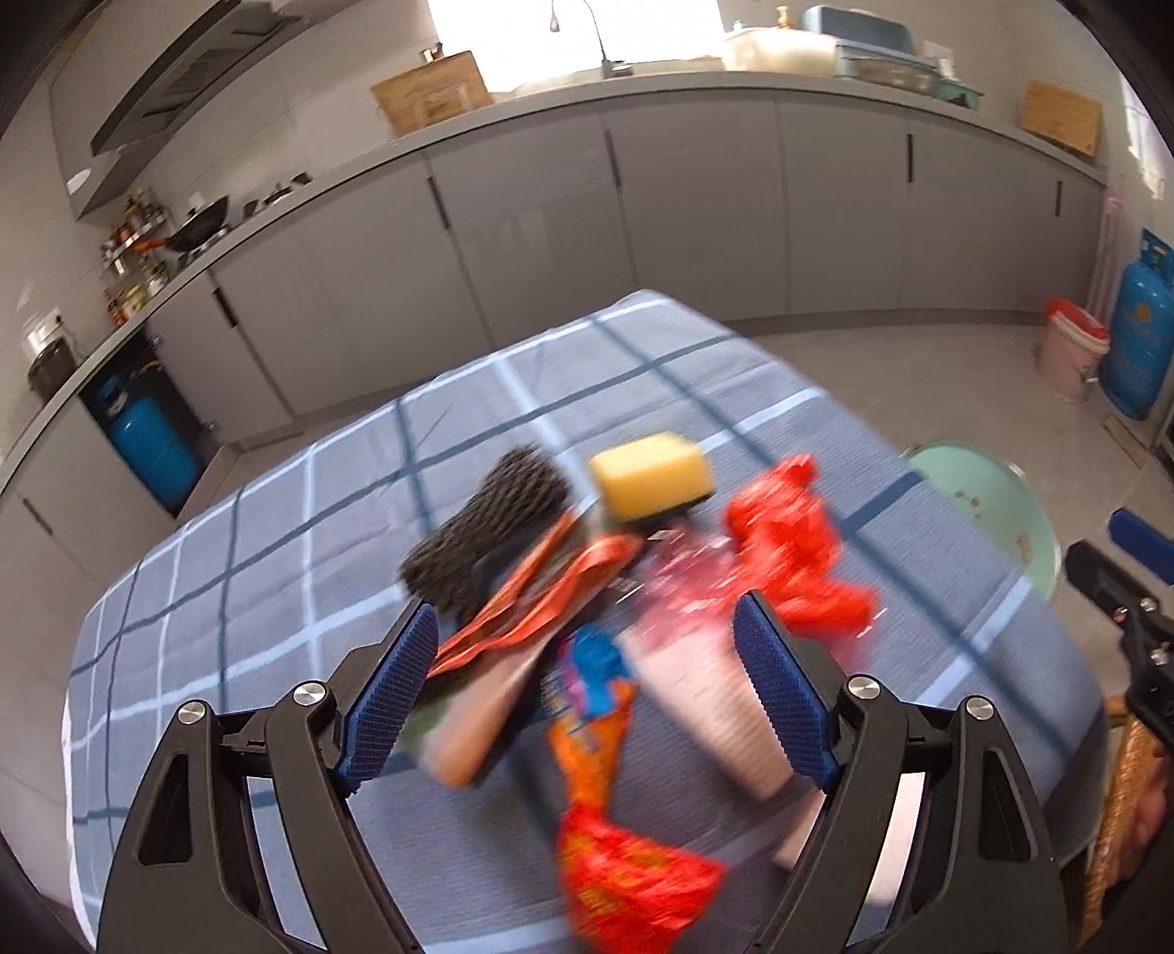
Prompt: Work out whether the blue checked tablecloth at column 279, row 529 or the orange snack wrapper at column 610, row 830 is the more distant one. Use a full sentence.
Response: Measured from the camera, the farther of the blue checked tablecloth at column 279, row 529 and the orange snack wrapper at column 610, row 830 is the blue checked tablecloth.

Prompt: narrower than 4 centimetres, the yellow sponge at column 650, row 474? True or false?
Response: false

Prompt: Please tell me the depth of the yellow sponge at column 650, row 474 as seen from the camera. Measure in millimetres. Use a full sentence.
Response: Relative to the camera, the yellow sponge at column 650, row 474 sits at a depth of 218 millimetres.

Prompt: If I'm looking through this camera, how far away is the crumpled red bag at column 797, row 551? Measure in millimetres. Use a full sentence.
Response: The camera is separated from the crumpled red bag at column 797, row 551 by 162 millimetres.

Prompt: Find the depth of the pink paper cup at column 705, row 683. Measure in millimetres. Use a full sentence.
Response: Measured from the camera, the pink paper cup at column 705, row 683 is 172 millimetres away.

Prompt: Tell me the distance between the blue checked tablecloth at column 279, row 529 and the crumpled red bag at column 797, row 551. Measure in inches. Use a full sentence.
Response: distance from the blue checked tablecloth at column 279, row 529 to the crumpled red bag at column 797, row 551 is roughly 15.0 inches

